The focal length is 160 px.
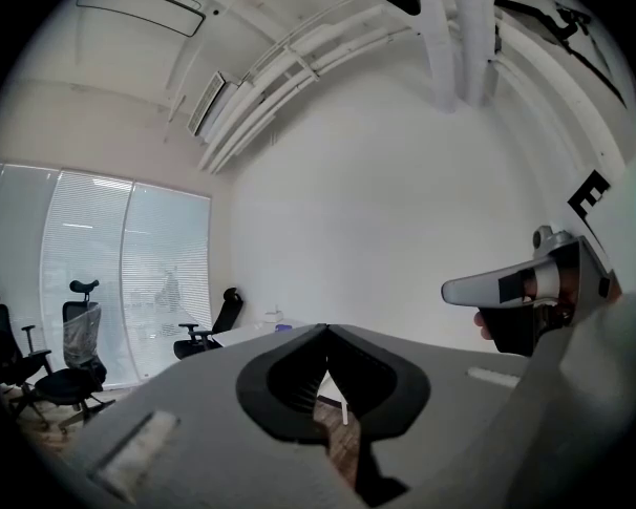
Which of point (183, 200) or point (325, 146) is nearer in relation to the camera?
point (325, 146)

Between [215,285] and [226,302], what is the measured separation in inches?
11.27

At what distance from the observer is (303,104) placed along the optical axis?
4.317 feet

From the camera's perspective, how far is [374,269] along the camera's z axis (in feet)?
2.877

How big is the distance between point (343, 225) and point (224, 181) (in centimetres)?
212.9

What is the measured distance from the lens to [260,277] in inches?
60.33

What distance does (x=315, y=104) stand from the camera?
3.977ft

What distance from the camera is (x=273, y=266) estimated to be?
4.646 ft

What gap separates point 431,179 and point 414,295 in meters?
0.626

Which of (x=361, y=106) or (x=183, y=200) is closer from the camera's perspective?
(x=361, y=106)

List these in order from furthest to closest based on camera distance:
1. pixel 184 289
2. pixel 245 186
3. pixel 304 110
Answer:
1. pixel 245 186
2. pixel 184 289
3. pixel 304 110

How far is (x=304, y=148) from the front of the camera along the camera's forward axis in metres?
1.255

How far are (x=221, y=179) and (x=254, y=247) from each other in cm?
136.0

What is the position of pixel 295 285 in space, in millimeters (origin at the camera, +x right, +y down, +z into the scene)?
(-180, 251, 1242)

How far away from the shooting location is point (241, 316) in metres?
1.766

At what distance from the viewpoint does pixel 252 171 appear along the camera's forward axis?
178.0 cm

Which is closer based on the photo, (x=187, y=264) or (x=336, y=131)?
(x=336, y=131)

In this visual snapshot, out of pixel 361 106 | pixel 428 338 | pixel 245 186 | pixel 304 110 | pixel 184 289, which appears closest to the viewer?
pixel 428 338

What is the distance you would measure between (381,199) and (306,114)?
1.264 m

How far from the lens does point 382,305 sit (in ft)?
2.747

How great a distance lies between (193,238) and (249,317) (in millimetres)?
1200

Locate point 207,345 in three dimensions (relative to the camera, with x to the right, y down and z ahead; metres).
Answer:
(-1.002, 0.835, 1.165)

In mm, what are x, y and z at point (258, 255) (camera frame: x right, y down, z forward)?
(-608, 13, 1570)
